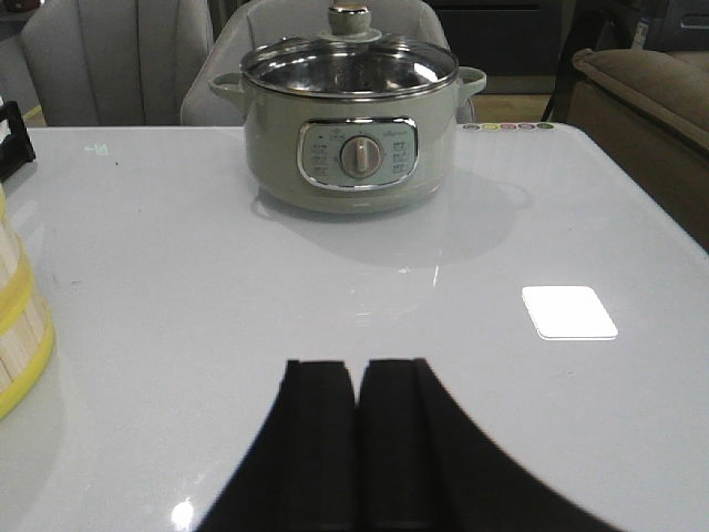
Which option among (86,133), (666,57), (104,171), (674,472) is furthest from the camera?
(666,57)

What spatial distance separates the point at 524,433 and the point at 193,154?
0.564 metres

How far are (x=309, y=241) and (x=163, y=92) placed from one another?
1.045 m

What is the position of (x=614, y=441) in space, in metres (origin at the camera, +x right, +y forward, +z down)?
(0.171, 0.357, 0.122)

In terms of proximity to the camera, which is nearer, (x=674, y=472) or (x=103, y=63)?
(x=674, y=472)

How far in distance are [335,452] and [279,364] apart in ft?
1.083

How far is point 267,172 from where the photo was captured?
58.3cm

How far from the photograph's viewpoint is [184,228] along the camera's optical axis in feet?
1.913

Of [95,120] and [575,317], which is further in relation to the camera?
[95,120]

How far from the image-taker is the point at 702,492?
0.328 m

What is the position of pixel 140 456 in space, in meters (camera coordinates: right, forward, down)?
(-0.134, 0.349, 0.129)

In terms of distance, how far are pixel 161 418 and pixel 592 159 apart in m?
0.621

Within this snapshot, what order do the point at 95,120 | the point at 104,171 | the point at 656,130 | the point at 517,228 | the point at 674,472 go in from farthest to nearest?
the point at 95,120
the point at 656,130
the point at 104,171
the point at 517,228
the point at 674,472

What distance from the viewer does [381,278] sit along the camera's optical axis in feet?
1.647

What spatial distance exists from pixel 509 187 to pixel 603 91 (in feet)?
3.296

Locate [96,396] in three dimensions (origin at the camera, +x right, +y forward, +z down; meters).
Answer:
(-0.180, 0.391, 0.101)

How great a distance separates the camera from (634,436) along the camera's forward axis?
0.361 m

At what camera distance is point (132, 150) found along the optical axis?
752 millimetres

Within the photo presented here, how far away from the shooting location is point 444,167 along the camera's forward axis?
0.601 metres

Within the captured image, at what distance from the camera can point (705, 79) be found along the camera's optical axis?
121.7 cm

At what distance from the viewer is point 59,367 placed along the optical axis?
413mm

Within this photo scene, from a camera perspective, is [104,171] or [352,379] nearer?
[352,379]
